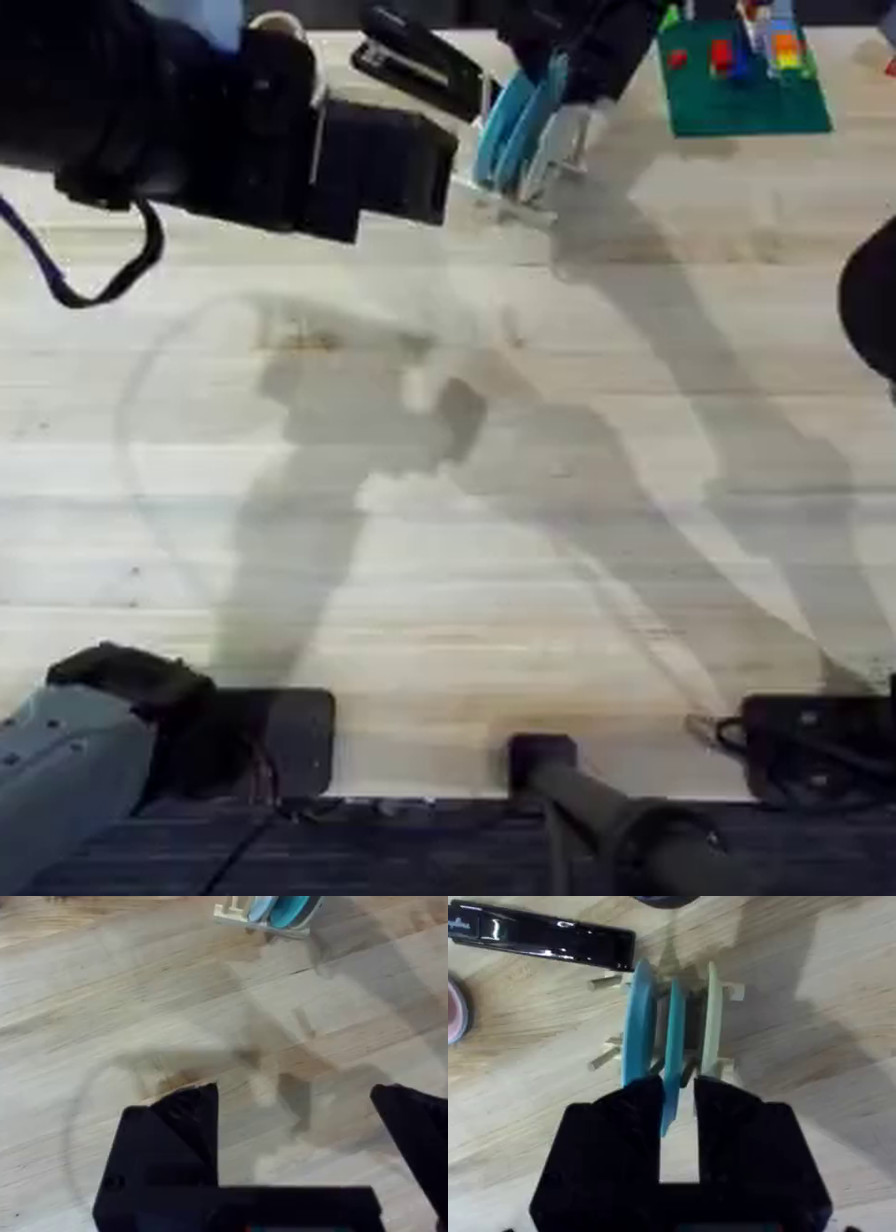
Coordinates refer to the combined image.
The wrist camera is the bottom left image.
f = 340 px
Query: From where this photo was taken, how far away is the rack at pixel column 240, row 915?
Result: Somewhere near 44.1cm.
Query: Find the depth of the point at column 19, row 1108.
Result: It's 39.7cm away.
Query: How far away from the viewer does the point at column 82, row 1022 sit?
Result: I'd estimate 41.4cm.
Query: Along the viewing direction, how far away is the point at column 298, row 977?
Result: The depth is 45.5cm.
Query: How far from the camera would you say the point at column 389, row 1064 is?
Result: It's roughly 46.4cm from the lens.
Query: At what distance from the camera does the point at column 351, row 1115 appear?
Result: It's 45.2cm away.
Query: How far away from the viewer does the point at column 235, row 1131 sit?
Result: 43.0cm.
Query: Tell me the distance between the camera and the point at column 35, row 1029.
Result: Its depth is about 40.6cm.
